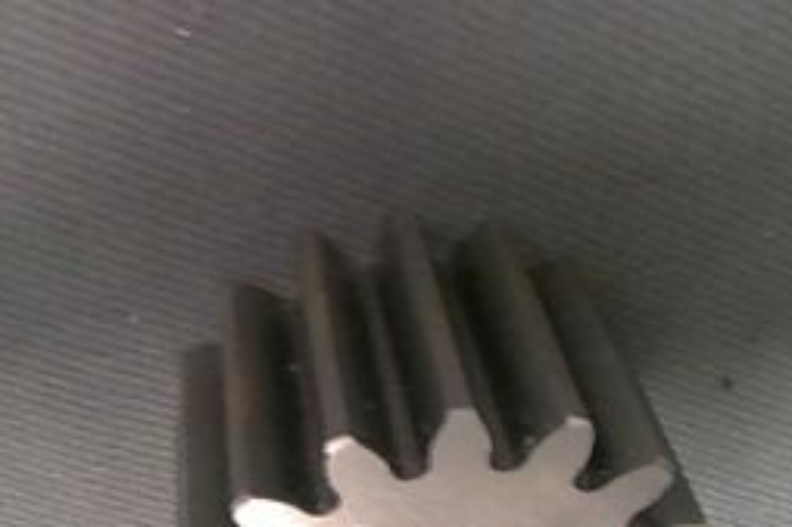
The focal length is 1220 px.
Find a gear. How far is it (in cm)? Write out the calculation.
Pixel: (441, 516)
Edges: (182, 492), (690, 492)
Span in pixels = 690 − 182 = 508 px
True span ≈ 3.7 cm
Distance from the camera = focal length × true span / span in pixels = 1220 × 3.7 / 508 = 8.9 cm
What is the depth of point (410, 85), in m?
0.10
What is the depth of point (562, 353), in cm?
9.5
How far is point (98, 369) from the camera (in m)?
0.11
